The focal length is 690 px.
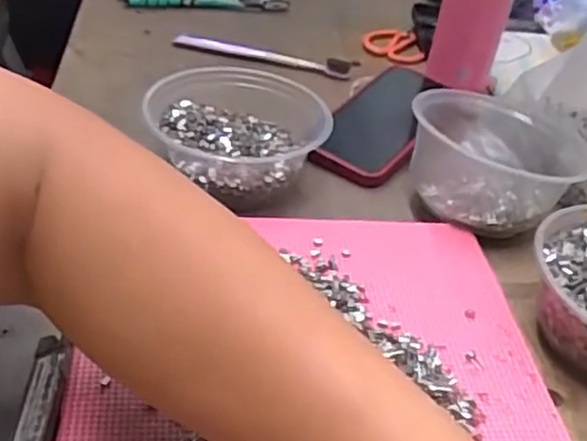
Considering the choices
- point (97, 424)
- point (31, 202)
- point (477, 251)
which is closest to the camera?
point (31, 202)

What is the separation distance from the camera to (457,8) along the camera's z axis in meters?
0.681

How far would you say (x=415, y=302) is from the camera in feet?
1.418

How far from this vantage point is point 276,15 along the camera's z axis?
2.671 feet

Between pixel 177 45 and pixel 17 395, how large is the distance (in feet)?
1.480

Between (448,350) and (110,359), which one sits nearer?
(110,359)

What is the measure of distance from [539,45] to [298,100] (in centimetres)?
37.9

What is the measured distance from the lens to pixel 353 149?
0.642 m

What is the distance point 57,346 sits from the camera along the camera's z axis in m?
0.378

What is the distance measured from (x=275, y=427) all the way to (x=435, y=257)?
0.263m

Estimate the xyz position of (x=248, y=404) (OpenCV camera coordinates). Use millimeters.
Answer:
(-16, 65, 238)

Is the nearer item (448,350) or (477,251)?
(448,350)

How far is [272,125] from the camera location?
559 mm

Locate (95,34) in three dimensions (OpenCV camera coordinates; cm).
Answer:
(-21.2, -19.7, 75.6)

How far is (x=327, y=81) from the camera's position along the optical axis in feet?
2.339

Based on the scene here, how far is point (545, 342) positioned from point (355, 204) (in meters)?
0.182

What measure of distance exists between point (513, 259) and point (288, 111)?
0.208 m

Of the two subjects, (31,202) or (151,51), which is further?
(151,51)

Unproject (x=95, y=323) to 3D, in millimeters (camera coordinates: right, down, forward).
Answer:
(-78, 41, 268)

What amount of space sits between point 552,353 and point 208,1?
564 mm

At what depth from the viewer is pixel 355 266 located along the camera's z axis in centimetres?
45.8

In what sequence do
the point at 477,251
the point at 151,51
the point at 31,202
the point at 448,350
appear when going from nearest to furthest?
the point at 31,202
the point at 448,350
the point at 477,251
the point at 151,51

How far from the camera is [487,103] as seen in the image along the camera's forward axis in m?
0.579
